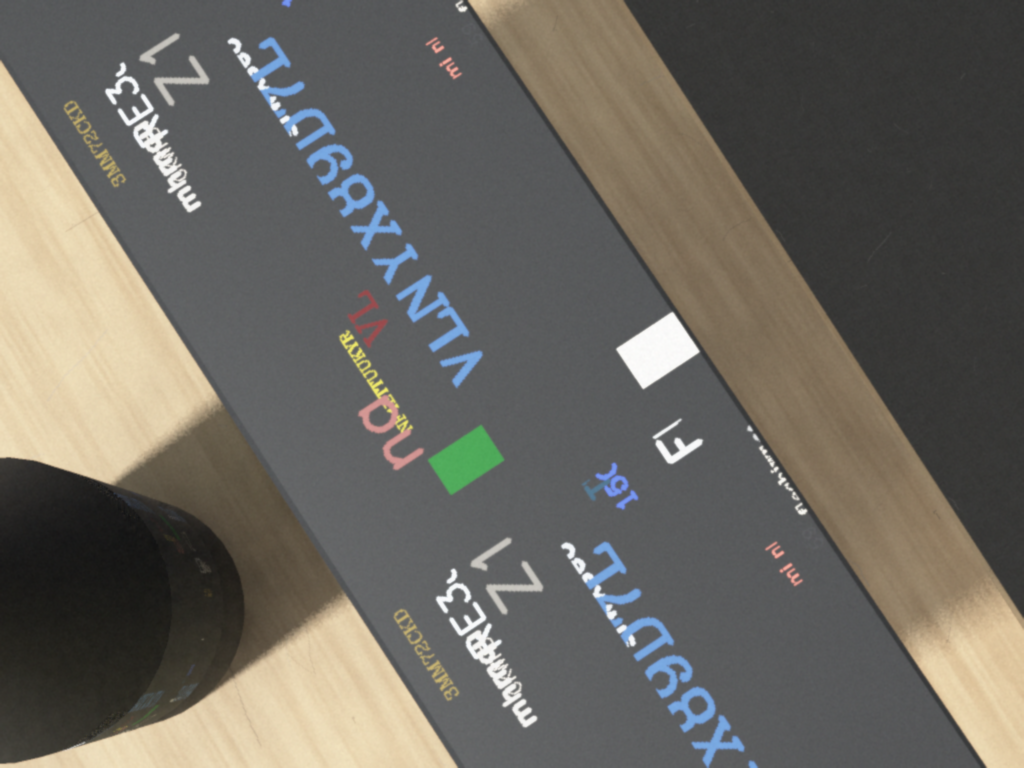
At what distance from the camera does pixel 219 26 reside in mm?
255

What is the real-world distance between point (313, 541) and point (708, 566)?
49 mm

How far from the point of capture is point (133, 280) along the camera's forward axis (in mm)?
541

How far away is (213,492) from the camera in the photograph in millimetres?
534

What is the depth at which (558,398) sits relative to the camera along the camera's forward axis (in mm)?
249

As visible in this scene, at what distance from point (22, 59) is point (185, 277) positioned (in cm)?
3.5

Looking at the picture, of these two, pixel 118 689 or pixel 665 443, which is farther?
pixel 118 689

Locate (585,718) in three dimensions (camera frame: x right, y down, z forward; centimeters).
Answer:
(0.9, 4.1, 24.5)

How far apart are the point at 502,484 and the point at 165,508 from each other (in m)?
0.248

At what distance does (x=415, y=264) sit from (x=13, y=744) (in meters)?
0.174

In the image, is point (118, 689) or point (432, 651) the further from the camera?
point (118, 689)

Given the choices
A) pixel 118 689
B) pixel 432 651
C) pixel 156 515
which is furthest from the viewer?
pixel 156 515

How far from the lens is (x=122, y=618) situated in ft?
1.256

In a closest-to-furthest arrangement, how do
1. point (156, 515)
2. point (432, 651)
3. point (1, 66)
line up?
1. point (432, 651)
2. point (156, 515)
3. point (1, 66)

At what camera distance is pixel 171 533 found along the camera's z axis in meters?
0.447

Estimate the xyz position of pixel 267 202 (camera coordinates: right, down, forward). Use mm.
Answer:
(-31, -23, 252)

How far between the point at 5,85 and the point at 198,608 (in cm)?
17.6

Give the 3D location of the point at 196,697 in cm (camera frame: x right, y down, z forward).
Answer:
(-8.0, 8.0, 51.0)

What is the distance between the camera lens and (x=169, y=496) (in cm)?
53.4

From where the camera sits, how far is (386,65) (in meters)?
0.254

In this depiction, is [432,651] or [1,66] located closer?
[432,651]

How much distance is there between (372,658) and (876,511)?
0.139m

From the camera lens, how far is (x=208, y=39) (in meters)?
0.255
